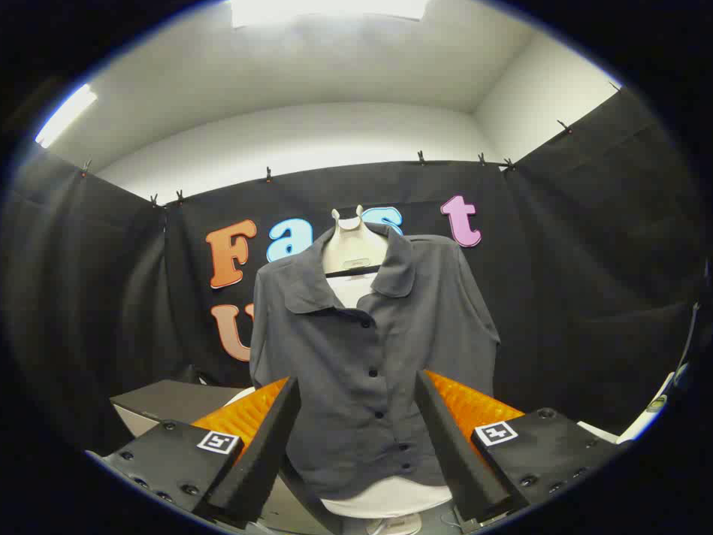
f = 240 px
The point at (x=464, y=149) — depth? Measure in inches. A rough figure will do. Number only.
71

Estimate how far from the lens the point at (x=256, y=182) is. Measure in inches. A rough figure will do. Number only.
45

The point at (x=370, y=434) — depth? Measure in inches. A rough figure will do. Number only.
13

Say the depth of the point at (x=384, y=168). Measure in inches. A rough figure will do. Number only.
47

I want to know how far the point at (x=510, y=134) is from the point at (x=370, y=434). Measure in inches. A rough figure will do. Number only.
101

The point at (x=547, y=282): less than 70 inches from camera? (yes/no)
yes

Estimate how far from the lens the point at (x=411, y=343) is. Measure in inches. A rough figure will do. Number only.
15

